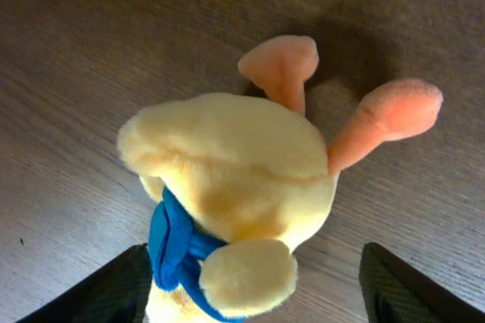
(1) With respect to the image's vertical axis, is the duck seen at (238, 183) displaced down or up from the blue scarf seen at (175, 247)? Format: JSON
Solution: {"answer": "up"}
(2) Is the claw currently positioned left of the blue scarf seen at (175, 247)? Format: JSON
Solution: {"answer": false}
